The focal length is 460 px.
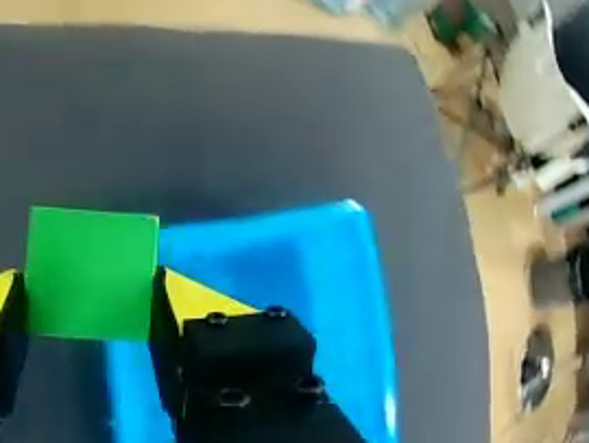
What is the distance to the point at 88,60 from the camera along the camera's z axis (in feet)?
0.99

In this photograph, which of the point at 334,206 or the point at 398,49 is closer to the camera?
the point at 334,206

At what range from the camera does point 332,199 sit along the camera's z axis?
389 millimetres

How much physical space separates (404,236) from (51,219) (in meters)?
0.35

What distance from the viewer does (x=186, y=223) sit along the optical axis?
0.32 metres

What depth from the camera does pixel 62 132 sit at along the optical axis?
282mm

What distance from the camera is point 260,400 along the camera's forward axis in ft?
0.29

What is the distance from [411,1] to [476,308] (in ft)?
4.60

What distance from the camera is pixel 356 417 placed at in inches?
12.24

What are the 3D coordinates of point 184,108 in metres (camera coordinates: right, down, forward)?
(-0.083, -0.087, 0.337)

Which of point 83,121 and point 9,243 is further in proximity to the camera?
point 83,121

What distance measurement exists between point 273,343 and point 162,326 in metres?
0.03

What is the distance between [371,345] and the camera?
299 millimetres

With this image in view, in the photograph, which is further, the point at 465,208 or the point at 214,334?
the point at 465,208

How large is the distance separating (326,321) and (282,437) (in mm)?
260

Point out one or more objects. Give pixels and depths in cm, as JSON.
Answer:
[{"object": "green cube", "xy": [94, 273], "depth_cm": 11.6}]

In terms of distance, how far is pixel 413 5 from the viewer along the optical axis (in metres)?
1.57

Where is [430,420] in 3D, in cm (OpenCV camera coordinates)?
(14.6, 18.9, 40.2)
